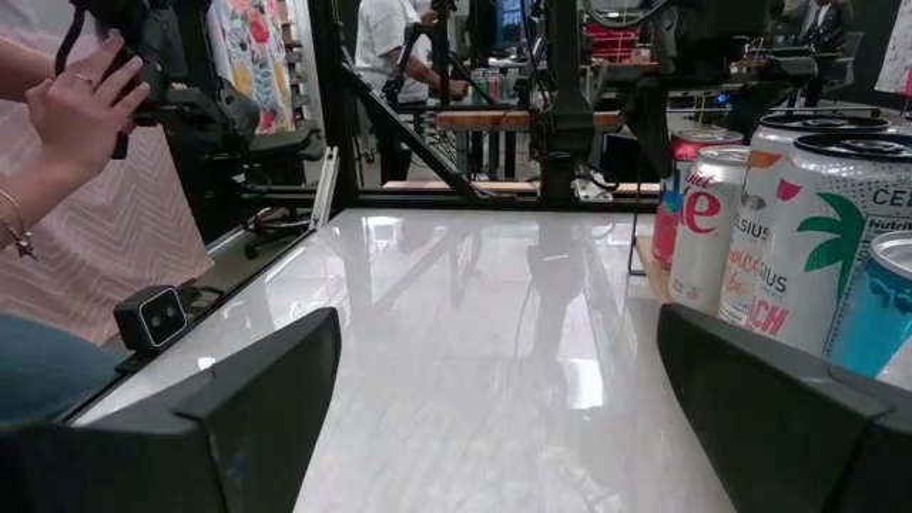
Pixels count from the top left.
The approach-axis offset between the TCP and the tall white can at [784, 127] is 146 millimetres.
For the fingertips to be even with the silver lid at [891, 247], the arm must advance 43 millimetres.
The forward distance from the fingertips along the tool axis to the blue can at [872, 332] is 28 millimetres.
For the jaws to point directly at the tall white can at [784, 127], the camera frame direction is up.
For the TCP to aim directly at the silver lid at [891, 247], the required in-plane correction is 129 millimetres right and 7 millimetres up.
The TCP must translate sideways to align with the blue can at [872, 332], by 117 millimetres right.
